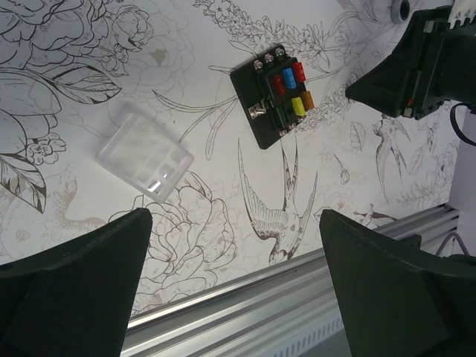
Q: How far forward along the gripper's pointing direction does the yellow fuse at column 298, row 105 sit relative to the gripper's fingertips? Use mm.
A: 161 millimetres
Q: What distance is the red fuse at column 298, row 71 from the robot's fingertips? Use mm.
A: 193 millimetres
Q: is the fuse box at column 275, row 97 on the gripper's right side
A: Yep
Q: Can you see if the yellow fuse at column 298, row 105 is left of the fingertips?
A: Nope
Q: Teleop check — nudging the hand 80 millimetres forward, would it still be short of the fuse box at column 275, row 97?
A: Yep
